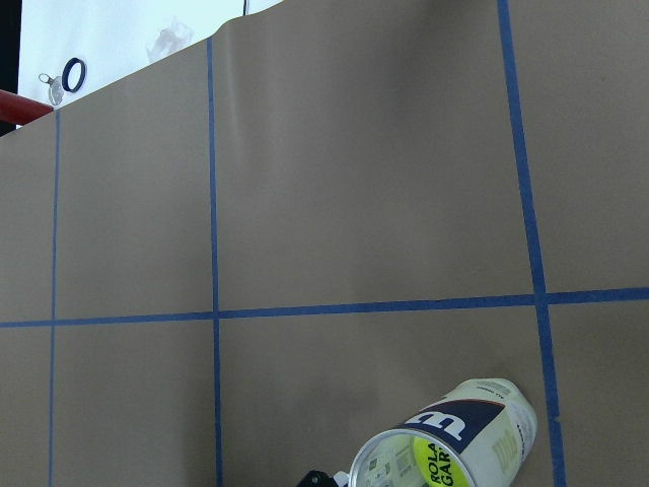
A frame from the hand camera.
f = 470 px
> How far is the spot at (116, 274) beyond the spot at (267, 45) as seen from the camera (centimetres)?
13.2 centimeters
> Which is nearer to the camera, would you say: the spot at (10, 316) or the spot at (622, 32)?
the spot at (622, 32)
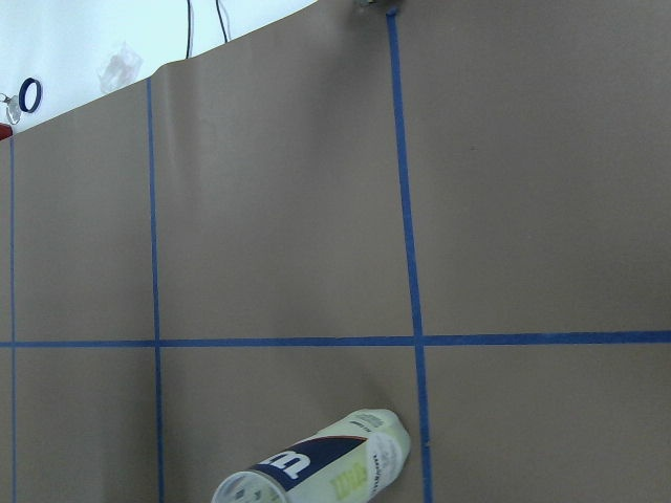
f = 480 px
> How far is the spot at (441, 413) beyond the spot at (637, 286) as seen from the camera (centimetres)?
8.1 centimeters
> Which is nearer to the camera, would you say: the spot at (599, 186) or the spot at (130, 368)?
the spot at (599, 186)
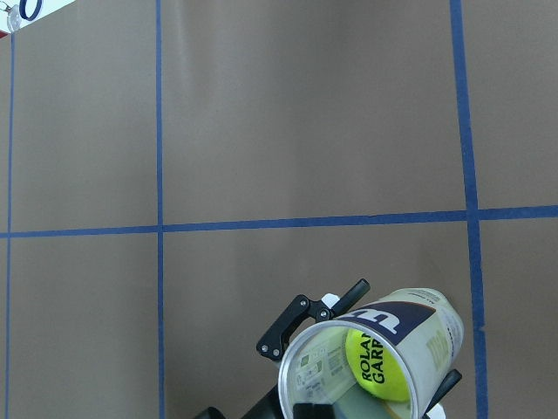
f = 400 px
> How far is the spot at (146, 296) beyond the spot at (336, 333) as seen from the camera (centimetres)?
29.6 centimeters
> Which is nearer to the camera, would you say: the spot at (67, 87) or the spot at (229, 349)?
the spot at (229, 349)
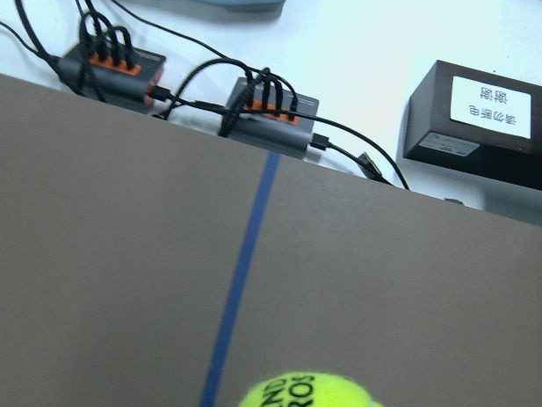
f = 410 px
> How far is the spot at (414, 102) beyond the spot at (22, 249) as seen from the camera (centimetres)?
13.6 centimeters
